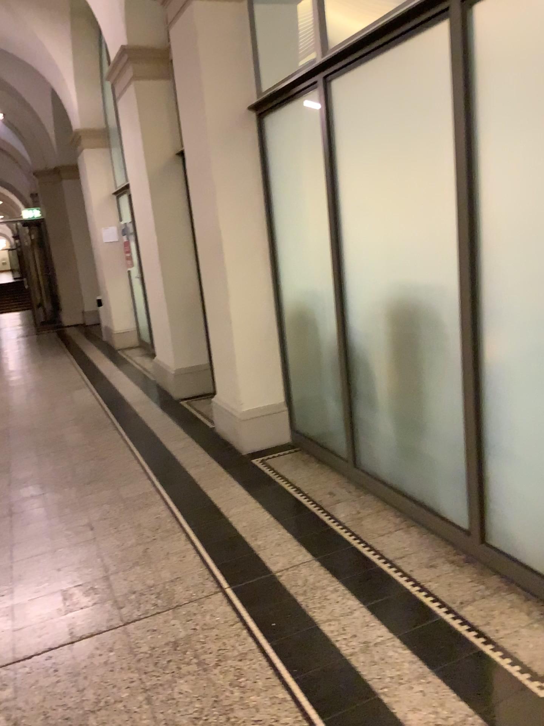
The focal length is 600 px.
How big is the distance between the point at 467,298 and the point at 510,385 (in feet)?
1.19

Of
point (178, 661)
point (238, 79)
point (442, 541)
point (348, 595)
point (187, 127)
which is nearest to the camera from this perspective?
point (178, 661)

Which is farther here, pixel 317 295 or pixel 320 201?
pixel 317 295

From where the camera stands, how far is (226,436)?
413cm

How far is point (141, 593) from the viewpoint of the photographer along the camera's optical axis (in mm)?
2527

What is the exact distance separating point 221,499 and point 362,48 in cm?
237

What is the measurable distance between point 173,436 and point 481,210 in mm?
2977

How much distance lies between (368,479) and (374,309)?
98 centimetres

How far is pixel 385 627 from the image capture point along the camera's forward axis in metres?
2.15

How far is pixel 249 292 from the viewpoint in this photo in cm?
392

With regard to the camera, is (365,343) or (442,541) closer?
(442,541)

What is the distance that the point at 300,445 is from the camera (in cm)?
409

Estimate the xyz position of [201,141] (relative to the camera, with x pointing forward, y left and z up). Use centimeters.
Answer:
(379, 44, 134)

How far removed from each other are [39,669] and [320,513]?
4.79 ft

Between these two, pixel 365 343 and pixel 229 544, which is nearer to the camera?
pixel 229 544

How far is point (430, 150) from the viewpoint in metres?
2.38

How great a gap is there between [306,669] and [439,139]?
1.97 metres

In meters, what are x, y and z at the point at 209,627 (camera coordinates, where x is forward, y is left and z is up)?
(2.26, 0.23, -1.02)

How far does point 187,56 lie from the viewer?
370 cm

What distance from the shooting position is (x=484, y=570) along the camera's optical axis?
7.99 feet

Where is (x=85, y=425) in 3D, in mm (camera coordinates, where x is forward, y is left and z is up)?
(4969, 1530, -579)

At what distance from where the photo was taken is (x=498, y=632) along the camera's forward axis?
2.06 meters

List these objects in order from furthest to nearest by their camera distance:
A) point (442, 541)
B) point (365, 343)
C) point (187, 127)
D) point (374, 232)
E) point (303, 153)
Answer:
point (187, 127), point (303, 153), point (365, 343), point (374, 232), point (442, 541)
